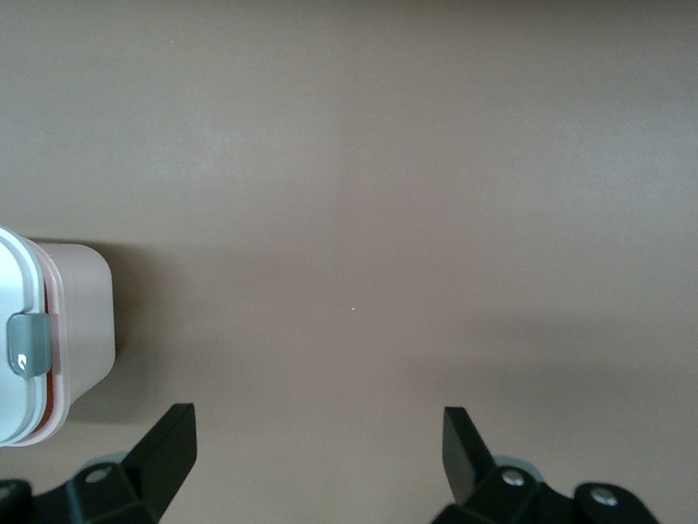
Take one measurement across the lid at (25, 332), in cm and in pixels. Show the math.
Physical size ≈ 20.8 cm
Opposite edges: (25, 241), (25, 436)
Size in the image = 436 − 241 = 195 px
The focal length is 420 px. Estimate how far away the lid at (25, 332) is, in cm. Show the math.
Depth = focal length × physical size / size in the image = 420 × 20.8 / 195 = 44.8 cm
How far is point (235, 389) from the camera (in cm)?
59.3
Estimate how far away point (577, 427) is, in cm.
57.5
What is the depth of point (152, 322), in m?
0.59
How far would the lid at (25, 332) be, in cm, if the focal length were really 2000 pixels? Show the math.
Depth = focal length × physical size / size in the image = 2000 × 20.8 / 195 = 213.3 cm
